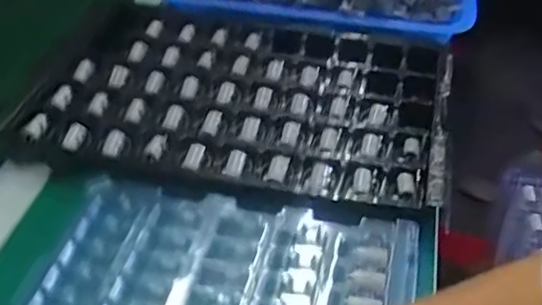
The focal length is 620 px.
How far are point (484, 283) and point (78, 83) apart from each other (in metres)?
0.382

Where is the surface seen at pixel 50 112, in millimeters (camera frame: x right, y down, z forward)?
(-175, -32, 513)

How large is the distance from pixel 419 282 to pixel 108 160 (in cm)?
24.0

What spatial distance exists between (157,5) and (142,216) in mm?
279

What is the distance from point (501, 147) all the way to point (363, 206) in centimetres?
68.5

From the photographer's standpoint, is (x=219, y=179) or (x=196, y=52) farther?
(x=196, y=52)

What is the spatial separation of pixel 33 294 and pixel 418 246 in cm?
23.8

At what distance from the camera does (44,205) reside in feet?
1.454

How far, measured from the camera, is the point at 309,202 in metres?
0.432

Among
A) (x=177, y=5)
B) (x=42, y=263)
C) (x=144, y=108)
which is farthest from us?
(x=177, y=5)

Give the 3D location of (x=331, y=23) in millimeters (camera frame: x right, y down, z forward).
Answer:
(58, -123, 589)

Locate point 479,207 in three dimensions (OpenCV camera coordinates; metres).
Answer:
(0.420, 0.112, 1.233)

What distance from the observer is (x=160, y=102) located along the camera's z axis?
520 mm

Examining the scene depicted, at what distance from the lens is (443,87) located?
1.684 feet

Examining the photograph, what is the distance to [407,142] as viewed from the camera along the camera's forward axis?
0.477 meters

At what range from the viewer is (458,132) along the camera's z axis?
0.996m

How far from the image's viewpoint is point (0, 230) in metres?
0.434

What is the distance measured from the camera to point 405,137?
481 mm

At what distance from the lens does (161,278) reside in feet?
1.326

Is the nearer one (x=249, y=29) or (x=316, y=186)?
(x=316, y=186)

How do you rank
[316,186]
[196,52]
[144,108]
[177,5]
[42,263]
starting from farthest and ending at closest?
[177,5] → [196,52] → [144,108] → [316,186] → [42,263]

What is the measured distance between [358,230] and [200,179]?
121 millimetres
